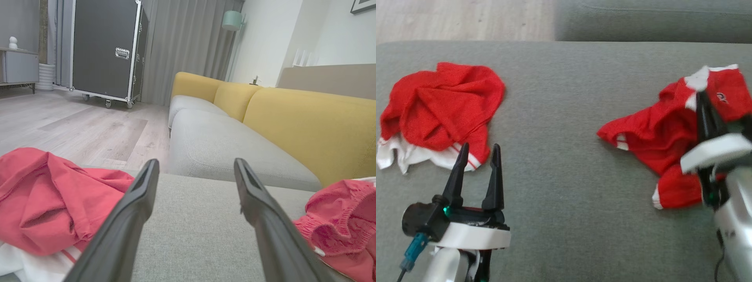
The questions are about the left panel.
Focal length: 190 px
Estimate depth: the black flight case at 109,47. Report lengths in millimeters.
Roughly 2255 mm.
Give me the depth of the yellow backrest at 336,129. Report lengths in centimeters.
It's roughly 75.2 cm from the lens.
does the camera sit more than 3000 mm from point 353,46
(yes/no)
No
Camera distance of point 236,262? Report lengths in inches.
9.1 in or so.
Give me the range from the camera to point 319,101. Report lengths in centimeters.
Depth: 90.5 cm.
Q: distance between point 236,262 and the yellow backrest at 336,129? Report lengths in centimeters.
My estimate is 78.2 cm.
